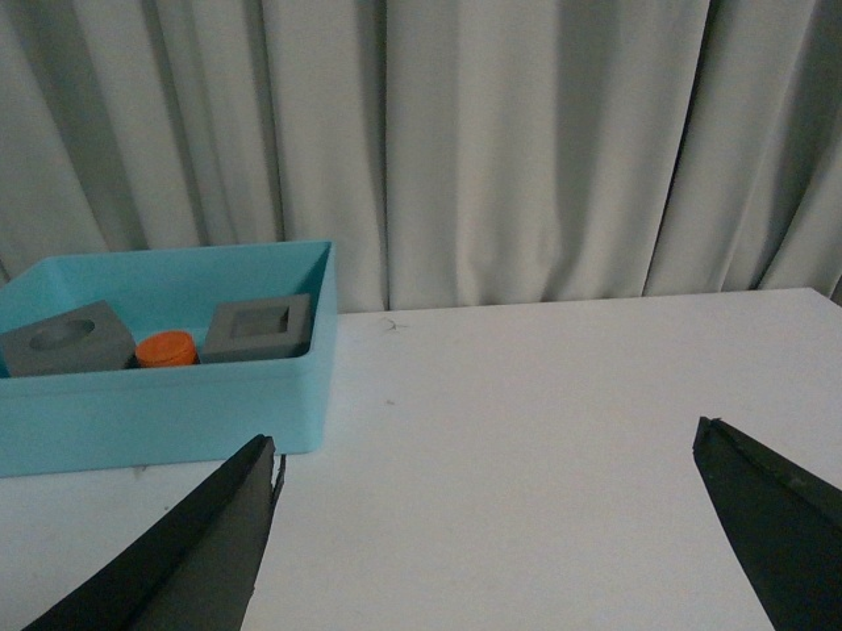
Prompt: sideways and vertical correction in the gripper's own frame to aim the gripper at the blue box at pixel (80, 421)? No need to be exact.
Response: Move 27 cm left and 20 cm down.

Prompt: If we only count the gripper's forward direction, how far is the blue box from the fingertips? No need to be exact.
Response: 23 cm forward.

